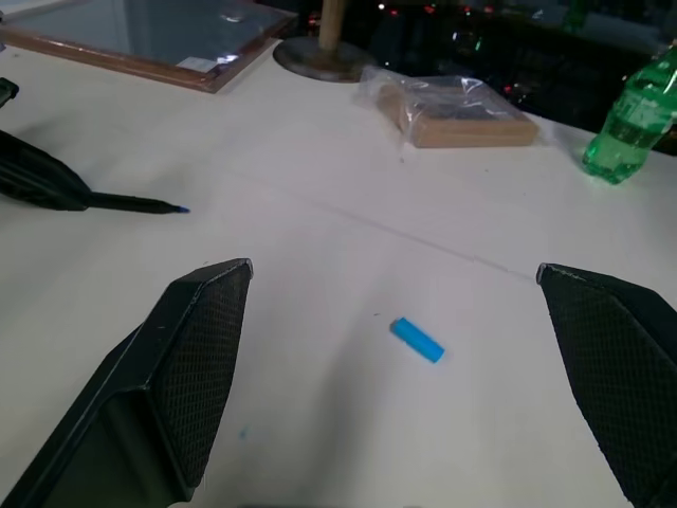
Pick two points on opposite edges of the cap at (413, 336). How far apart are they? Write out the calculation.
Actual span ≈ 3.5 cm
Endpoints: (394, 321), (441, 358)
Span in the image = √((441 − 394)² + (358 − 321)²) = 60 px
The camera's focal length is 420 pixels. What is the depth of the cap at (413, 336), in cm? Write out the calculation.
Depth = focal length × actual span ÷ span in the image = 420 × 3.5 ÷ 60 = 24.5 cm
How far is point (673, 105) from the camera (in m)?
0.415
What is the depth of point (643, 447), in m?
0.066
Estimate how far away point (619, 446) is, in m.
0.072
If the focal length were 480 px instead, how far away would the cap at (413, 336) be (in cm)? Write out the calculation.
Depth = focal length × actual span ÷ span in the image = 480 × 3.5 ÷ 60 = 28.0 cm
